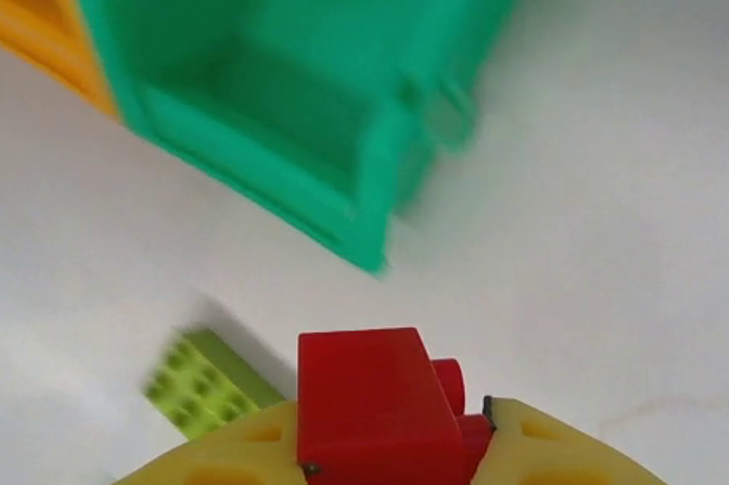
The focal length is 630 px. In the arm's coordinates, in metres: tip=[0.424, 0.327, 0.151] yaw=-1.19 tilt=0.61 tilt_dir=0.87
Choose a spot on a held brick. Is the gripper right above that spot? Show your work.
Held brick: at (378, 439)
Where the gripper would land: (510, 334)
Error right in the picture ≈ 0.006 m (measured in the arm's xy plane; from this camera angle, the point appears left of the landing spot)
Error up in the picture ≈ 0.006 m (measured in the arm's xy plane; from this camera angle, the point appears below the landing spot)
Picture right, in the arm's axes = (cos(yaw), sin(yaw)) = (cos(-1.19), sin(-1.19)) = (0.372, -0.928)
Picture up, in the arm's axes = (-sin(yaw), cos(yaw)) = (0.928, 0.372)
Move = error right × picture right + error up × picture up = 0.006 × (0.372, -0.928) + 0.006 × (0.928, 0.372) = (0.008, -0.003) m
Goal = tip + move = (0.424, 0.327) + (0.008, -0.003) = (0.432, 0.324) m
Distance to move = √(0.008² + (-0.003)²) = 0.009 m
Lined up (within 0.02 m)? 0.009 < 0.02, so yes
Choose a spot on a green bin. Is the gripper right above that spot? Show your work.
Green bin: at (274, 137)
Where the gripper would land: (510, 334)
Error right in the picture ≈ -0.079 m
Error up in the picture ≈ 0.069 m
Picture right, in the arm's axes = (cos(yaw), sin(yaw)) = (cos(-1.19), sin(-1.19)) = (0.372, -0.928)
Picture up, in the arm's axes = (-sin(yaw), cos(yaw)) = (0.928, 0.372)
Move = error right × picture right + error up × picture up = -0.079 × (0.372, -0.928) + 0.069 × (0.928, 0.372) = (0.035, 0.099) m
Goal = tip + move = (0.424, 0.327) + (0.035, 0.099) = (0.459, 0.426) m
Distance to move = √(0.035² + 0.099²) = 0.105 m
Lined up (within 0.02 m)? 0.105 ≥ 0.02, so no
